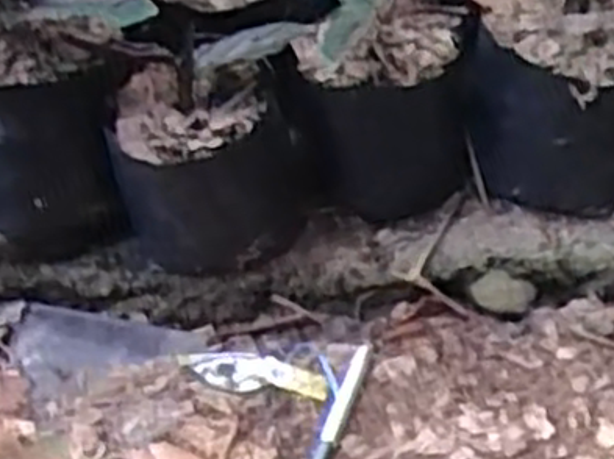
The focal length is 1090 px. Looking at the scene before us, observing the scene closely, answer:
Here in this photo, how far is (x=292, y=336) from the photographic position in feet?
3.249

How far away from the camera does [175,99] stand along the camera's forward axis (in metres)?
0.905

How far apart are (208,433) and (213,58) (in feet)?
1.043

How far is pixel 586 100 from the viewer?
0.880 metres

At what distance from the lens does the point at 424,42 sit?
91.6 centimetres

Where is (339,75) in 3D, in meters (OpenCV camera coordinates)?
(0.027, -0.128, 0.902)

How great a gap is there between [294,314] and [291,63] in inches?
9.37

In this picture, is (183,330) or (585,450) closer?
(585,450)

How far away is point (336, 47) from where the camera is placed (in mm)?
890

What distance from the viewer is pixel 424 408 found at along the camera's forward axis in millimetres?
942

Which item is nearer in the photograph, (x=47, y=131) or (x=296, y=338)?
(x=47, y=131)

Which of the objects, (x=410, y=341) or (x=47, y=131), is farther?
(x=410, y=341)

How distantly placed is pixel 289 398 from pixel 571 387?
24.1 cm

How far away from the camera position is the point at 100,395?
0.973 m

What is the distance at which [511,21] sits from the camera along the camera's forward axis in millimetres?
913

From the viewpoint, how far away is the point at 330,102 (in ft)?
2.980

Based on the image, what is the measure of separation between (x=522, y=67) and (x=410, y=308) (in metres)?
0.245

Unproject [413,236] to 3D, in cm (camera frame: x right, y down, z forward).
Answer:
(9.5, 0.6, 97.8)

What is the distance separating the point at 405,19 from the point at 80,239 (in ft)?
1.143

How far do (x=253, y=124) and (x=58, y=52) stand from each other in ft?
0.550

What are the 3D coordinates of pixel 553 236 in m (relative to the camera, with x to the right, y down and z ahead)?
(0.219, 0.006, 0.968)
